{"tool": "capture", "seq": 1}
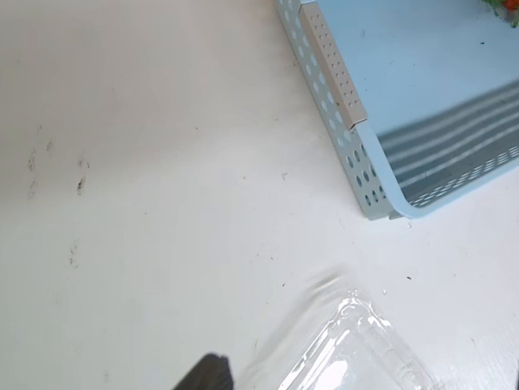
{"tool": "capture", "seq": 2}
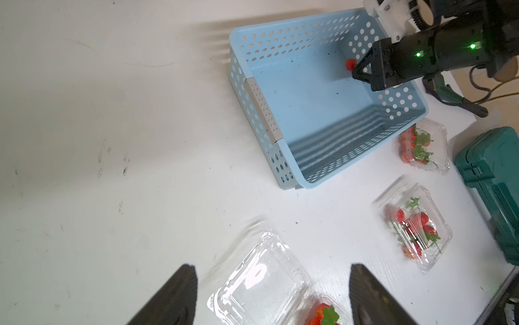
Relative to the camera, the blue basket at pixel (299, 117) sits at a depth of 37.0 centimeters.
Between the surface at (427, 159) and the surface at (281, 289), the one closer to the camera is the surface at (281, 289).
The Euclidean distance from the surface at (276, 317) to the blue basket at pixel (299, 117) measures 27.2 centimeters.
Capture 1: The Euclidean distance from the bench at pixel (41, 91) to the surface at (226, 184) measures 12.8 centimeters.
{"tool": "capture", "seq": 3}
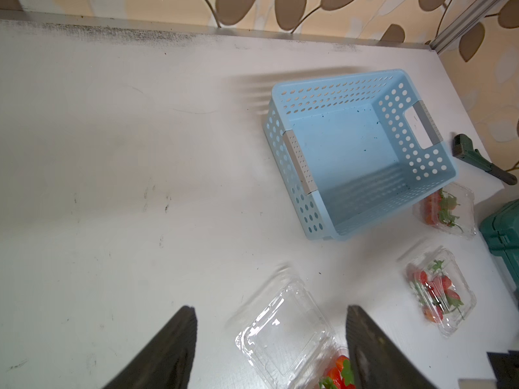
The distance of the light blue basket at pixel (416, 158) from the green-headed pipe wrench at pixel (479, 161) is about 25.4 centimeters.
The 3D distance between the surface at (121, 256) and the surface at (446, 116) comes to 74.3 centimeters.
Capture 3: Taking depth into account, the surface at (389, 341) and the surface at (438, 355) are 41.9 centimeters apart.
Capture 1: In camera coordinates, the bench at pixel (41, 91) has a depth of 31.2 centimeters.
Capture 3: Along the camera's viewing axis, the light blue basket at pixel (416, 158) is 39.5 centimeters out.
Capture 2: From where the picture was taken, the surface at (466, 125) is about 51.6 centimeters away.
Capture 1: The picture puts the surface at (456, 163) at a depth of 33.3 centimeters.
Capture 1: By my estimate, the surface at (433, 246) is 31.9 centimeters from the camera.
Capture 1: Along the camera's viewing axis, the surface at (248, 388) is 29.0 centimeters out.
